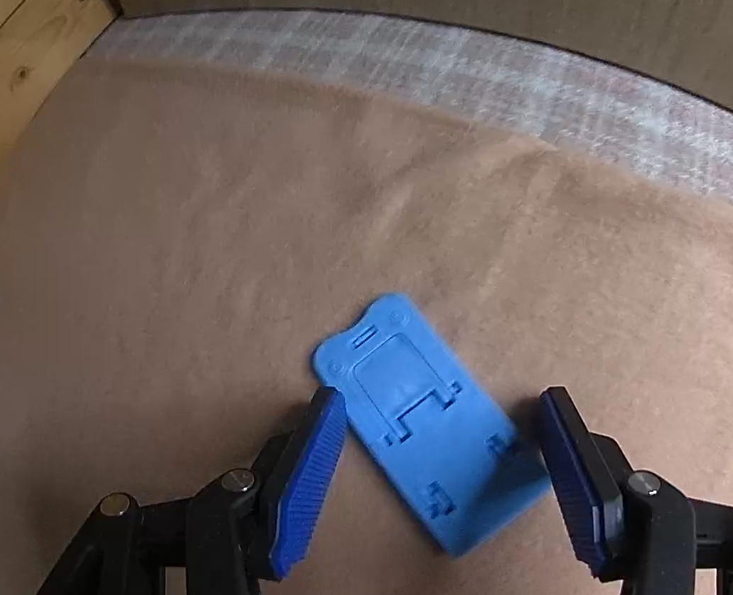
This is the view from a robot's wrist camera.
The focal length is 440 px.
Prompt: Say whether point (200,138) sits closer to the lens than point (226,437) does.
[1] No
[2] Yes
Response: 1

Prompt: How far from the camera would you say point (247,429) is?
[1] 144 millimeters
[2] 640 millimeters
[3] 68 millimeters
[4] 303 millimeters
Response: 1

Prompt: Give me the range from the camera to point (683,355).
[1] 164 millimeters
[2] 242 millimeters
[3] 111 millimeters
Response: 3

Prompt: Estimate the extra distance from the camera to point (95,83) compared with point (269,73).
[1] 64 millimeters
[2] 33 millimeters
Response: 1

Prompt: how far is it point (269,73) to point (226,437)
[1] 268 millimeters
[2] 107 millimeters
[3] 170 millimeters
[4] 423 millimeters
Response: 3

Prompt: How far would I have to move to get from point (200,138) to point (683,355) in a straight line?
[1] 224 millimeters
[2] 487 millimeters
[3] 2307 millimeters
[4] 1060 millimeters
Response: 1

Prompt: Estimate, in the real 3D scene, the distance from point (247,429) to point (95,83).
[1] 181 millimeters
[2] 69 millimeters
[3] 294 millimeters
[4] 112 millimeters
Response: 3

